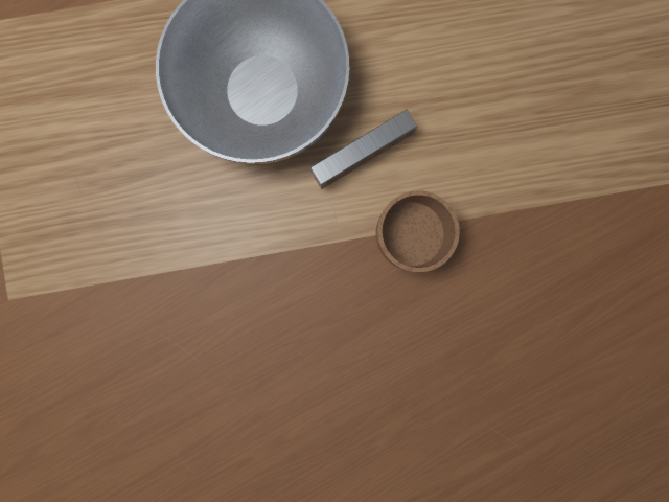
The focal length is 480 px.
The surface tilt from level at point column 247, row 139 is 33 deg.
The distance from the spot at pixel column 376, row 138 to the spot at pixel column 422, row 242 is 9.4 centimetres.
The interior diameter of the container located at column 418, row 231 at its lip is 5.6 centimetres.
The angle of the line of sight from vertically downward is 2 deg.
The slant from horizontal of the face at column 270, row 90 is 0 deg.
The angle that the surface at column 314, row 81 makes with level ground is 32 deg.
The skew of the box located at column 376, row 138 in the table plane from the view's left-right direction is 31 deg.
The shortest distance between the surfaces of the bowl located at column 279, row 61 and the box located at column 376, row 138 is 1.5 centimetres.
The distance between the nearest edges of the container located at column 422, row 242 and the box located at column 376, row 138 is 4.1 centimetres.
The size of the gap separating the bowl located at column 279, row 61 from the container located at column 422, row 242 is 7.2 centimetres.
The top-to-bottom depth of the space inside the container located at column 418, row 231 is 3.4 centimetres.
